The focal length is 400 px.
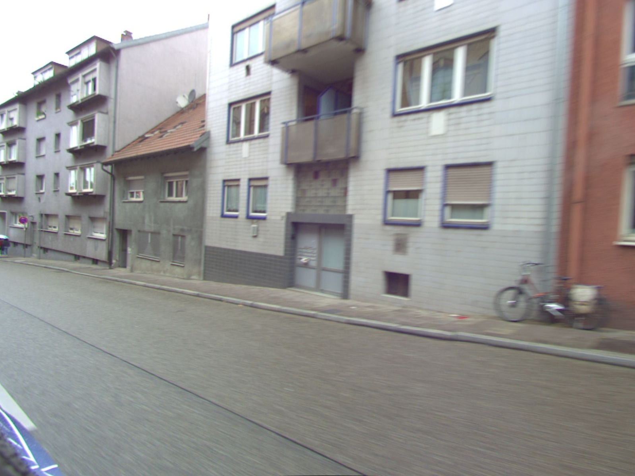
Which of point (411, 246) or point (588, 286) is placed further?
point (411, 246)

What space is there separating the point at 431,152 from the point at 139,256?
1572 centimetres

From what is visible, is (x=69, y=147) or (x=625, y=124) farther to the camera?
(x=69, y=147)

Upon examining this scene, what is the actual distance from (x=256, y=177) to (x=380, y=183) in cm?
503

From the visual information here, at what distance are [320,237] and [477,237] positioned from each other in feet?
15.6

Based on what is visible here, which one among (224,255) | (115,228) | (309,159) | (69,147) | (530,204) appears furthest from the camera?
(69,147)

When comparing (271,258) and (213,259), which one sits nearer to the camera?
(271,258)

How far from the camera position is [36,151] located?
31261 millimetres

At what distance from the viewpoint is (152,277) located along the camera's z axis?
1781cm

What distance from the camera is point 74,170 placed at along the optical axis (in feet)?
81.6

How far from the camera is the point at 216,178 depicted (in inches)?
593

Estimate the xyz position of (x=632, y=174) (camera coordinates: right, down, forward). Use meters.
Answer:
(5.37, -1.05, 6.57)

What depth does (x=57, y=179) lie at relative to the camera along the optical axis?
29.0 metres

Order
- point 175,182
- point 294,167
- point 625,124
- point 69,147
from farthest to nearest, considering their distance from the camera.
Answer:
point 69,147 → point 175,182 → point 294,167 → point 625,124

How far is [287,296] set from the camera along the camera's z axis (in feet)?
37.6

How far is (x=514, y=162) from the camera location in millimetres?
7673

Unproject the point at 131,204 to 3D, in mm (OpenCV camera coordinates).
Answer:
(-9307, -1663, 20234)

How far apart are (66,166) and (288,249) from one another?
2266 centimetres

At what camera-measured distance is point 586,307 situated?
6.48 metres

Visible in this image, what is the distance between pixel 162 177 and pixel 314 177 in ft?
31.1

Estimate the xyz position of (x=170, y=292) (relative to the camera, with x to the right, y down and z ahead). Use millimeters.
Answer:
(-4912, 1769, 13486)

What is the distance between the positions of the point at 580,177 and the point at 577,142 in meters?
0.63

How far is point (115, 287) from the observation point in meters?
15.0
